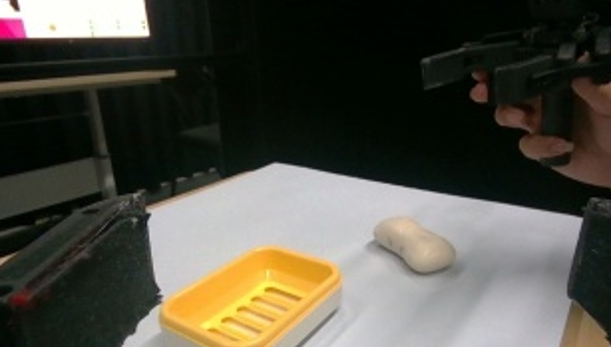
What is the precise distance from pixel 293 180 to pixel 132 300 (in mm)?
625

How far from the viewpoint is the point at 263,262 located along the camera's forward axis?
0.392m

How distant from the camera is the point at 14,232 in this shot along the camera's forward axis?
86.71 inches

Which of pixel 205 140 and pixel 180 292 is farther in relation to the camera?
pixel 205 140

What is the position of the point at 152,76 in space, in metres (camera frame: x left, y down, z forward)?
(0.527, -0.331, 1.527)

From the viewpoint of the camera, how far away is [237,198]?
0.636 meters

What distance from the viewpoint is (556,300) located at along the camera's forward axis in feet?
1.188

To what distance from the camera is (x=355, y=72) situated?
1070 mm

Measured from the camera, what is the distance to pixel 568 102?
0.339m

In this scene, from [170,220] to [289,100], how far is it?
77.4 centimetres

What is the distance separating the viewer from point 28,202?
1880mm

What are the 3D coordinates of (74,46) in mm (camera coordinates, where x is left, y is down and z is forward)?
(988, -539, 1911)

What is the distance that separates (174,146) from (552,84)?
2.542m

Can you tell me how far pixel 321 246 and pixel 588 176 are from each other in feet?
0.875

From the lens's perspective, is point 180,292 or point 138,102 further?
point 138,102

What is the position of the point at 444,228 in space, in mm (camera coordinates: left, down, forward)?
(-168, 66, 511)

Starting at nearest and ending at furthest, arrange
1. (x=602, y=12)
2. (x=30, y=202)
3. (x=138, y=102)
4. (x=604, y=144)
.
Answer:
(x=602, y=12) < (x=604, y=144) < (x=30, y=202) < (x=138, y=102)

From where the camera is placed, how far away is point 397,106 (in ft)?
3.220

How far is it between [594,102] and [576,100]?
28 mm

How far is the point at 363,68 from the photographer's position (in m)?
1.046

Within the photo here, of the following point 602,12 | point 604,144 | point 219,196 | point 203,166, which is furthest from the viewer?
point 203,166

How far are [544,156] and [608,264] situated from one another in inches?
12.34

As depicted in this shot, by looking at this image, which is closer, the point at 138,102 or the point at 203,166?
the point at 138,102
